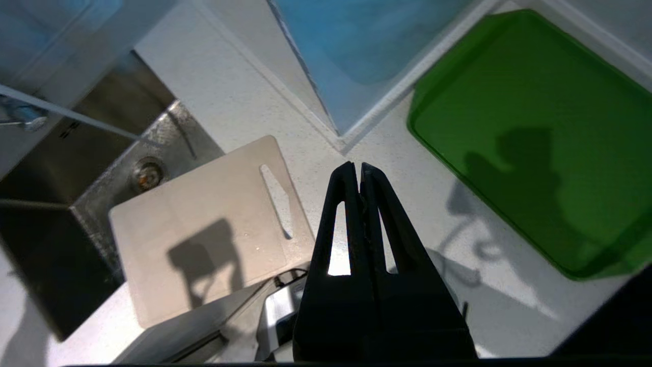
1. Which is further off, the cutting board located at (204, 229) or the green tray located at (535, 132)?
the cutting board
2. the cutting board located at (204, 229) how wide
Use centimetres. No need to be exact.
26cm
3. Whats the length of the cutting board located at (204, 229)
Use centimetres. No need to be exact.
39cm
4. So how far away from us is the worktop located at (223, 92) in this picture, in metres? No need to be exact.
0.72m
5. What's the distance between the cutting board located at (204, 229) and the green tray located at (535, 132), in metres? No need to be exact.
0.63m
